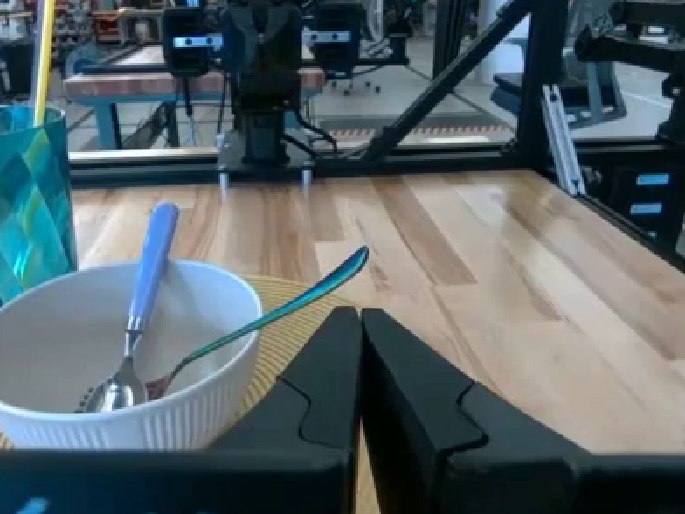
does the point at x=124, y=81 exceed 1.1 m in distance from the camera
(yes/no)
yes
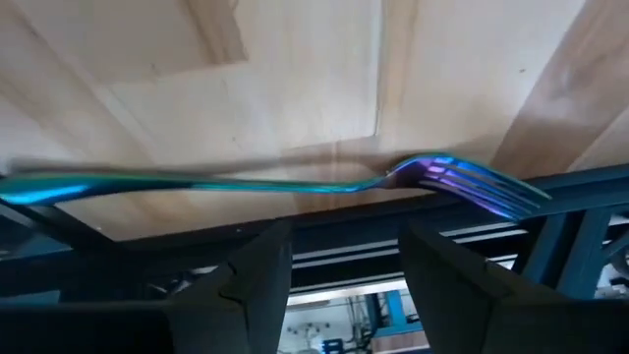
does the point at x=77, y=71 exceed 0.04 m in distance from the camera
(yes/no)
yes
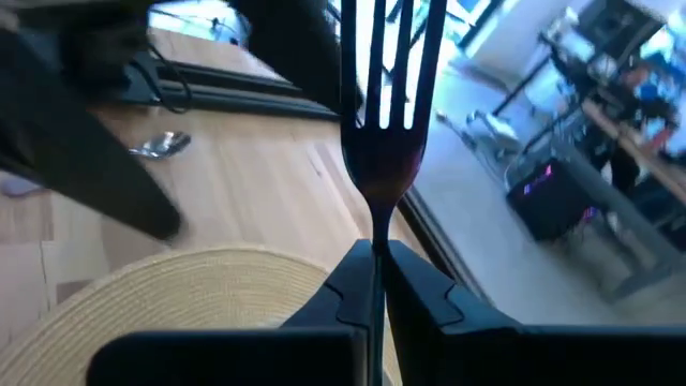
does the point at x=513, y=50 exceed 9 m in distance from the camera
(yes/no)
no
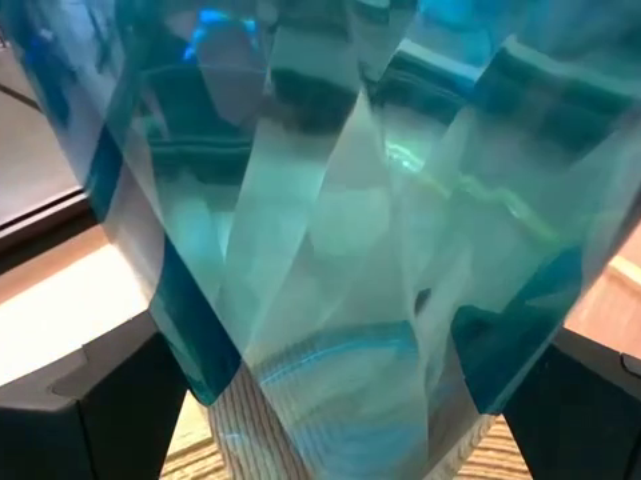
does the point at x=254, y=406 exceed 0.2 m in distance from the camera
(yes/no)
no
